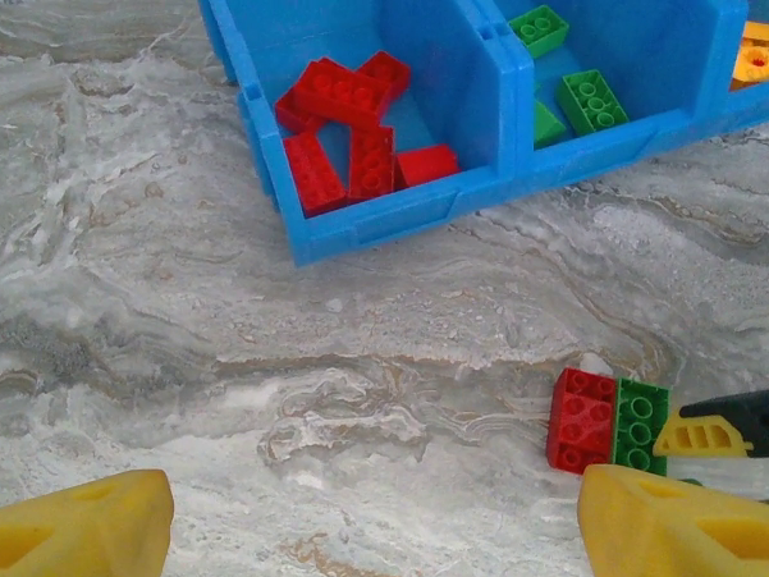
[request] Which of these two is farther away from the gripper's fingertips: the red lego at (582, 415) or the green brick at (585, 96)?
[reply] the green brick
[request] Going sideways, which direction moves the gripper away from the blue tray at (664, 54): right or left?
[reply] left
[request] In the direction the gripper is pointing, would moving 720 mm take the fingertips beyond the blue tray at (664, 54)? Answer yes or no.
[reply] yes
